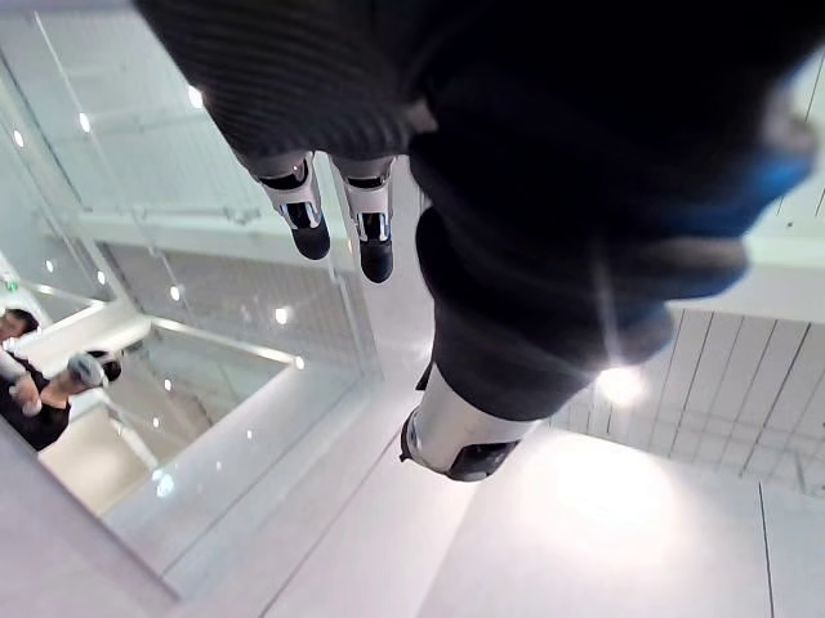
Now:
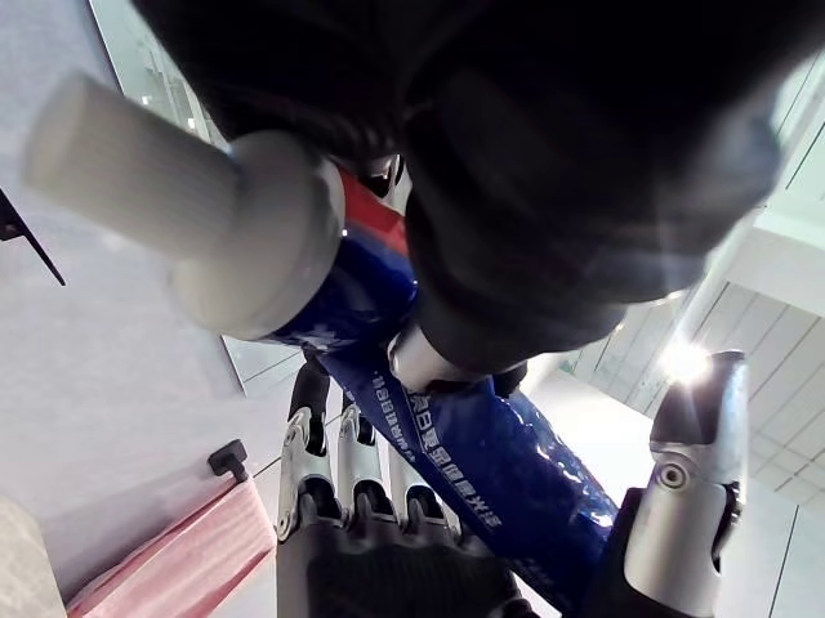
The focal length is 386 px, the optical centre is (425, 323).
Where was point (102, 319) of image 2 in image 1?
out of view
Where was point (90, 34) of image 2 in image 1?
out of view
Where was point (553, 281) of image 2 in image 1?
on the gripper
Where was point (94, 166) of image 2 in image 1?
out of view
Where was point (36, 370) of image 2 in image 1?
out of view
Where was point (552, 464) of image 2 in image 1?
out of view
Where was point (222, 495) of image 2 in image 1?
out of view
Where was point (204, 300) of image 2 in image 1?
out of view
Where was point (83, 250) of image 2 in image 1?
out of view
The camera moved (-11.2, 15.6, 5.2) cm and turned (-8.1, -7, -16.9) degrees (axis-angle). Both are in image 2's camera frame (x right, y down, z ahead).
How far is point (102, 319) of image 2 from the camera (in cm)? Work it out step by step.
Same point in image 1: out of view, so can't triangulate
Depth ≈ 42.6 cm
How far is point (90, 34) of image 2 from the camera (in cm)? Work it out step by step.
Same point in image 1: out of view, so can't triangulate
Depth ≈ 31.1 cm
